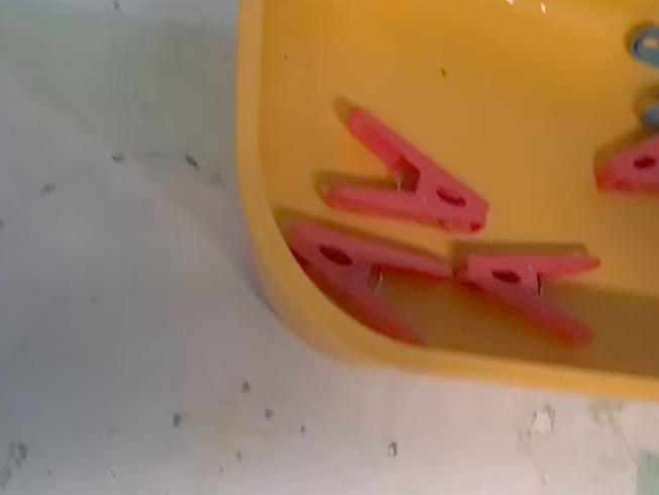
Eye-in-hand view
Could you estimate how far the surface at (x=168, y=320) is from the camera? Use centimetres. 21.6cm
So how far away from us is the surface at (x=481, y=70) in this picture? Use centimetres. 26.4cm
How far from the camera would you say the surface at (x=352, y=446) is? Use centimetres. 21.8cm
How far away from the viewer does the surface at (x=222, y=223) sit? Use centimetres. 22.8cm
